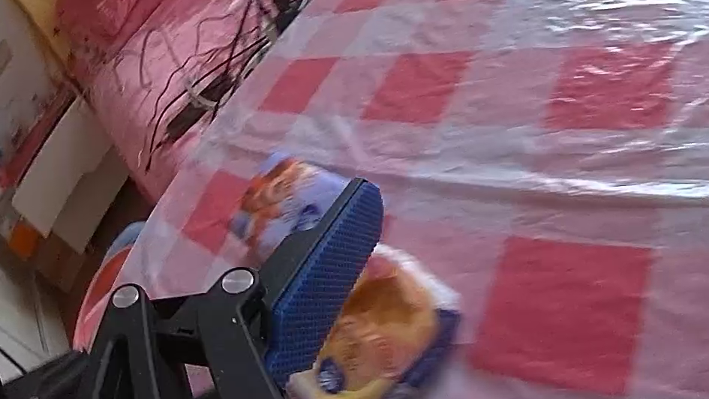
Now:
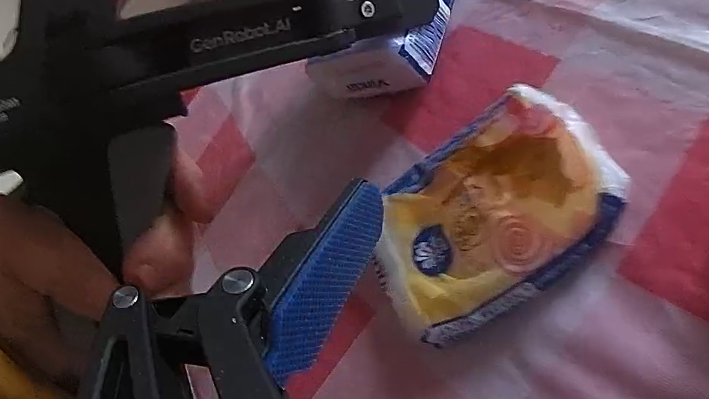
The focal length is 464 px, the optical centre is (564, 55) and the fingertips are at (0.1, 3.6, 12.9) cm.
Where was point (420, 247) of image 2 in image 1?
[322, 375]
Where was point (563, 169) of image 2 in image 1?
[404, 298]
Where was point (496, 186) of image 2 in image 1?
[363, 320]
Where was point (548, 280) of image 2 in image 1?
[416, 379]
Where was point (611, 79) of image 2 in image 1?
[434, 223]
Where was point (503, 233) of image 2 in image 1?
[375, 351]
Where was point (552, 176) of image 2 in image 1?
[398, 305]
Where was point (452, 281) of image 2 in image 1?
[350, 394]
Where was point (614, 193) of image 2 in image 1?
[446, 307]
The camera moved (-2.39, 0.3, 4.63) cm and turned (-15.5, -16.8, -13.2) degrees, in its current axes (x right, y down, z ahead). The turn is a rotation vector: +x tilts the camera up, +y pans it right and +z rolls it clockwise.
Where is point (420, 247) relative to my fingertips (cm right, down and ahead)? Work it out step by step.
Same point in image 1: (322, 375)
Lens distortion: too large to triangulate
Depth by eye ≈ 12.5 cm
Right of the camera ≈ -4.3 cm
Down from the camera ≈ 5.7 cm
Offset = (right, down, depth) − fingertips = (-4.3, 5.7, 12.5) − (0.1, 3.6, 12.9) = (-4.4, 2.1, -0.4) cm
Between the fingers? no
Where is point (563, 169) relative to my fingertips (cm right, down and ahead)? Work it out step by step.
Same point in image 1: (404, 298)
Lens distortion: too large to triangulate
Depth by eye ≈ 12.5 cm
Right of the camera = (x − centre x) × depth ÷ focal length = (563 − 564) × 12.5 ÷ 464 = 0.0 cm
Down from the camera = (y − centre y) × depth ÷ focal length = (169 − 55) × 12.5 ÷ 464 = 3.1 cm
Offset = (right, down, depth) − fingertips = (0.0, 3.1, 12.5) − (0.1, 3.6, 12.9) = (-0.1, -0.5, -0.4) cm
Between the fingers? yes
